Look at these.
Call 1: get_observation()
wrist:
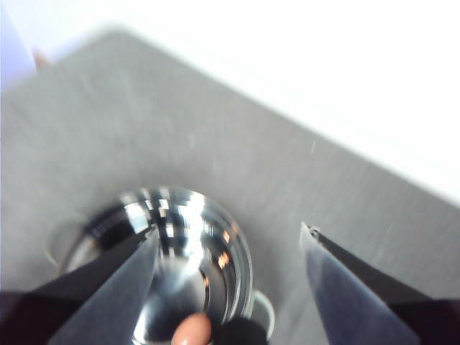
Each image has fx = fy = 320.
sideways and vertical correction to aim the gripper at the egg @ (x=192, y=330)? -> 2.0 inches to the left; 9.7 inches down
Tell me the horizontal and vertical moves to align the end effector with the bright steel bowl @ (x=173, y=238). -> 3.4 inches to the left; 7.0 inches down
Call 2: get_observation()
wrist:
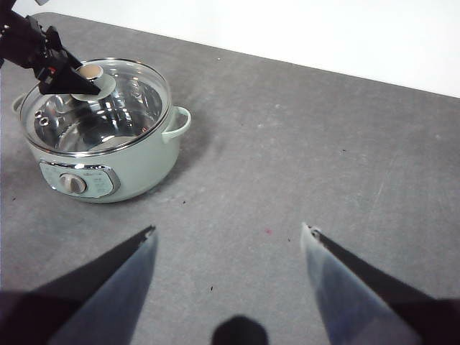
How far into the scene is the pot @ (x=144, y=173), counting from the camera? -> 20.7 inches
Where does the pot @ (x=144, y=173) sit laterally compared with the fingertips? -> 5.8 inches to the left
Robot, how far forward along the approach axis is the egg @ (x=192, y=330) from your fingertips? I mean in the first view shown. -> 7.0 inches
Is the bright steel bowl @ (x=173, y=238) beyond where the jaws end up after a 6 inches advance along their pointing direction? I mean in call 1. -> yes
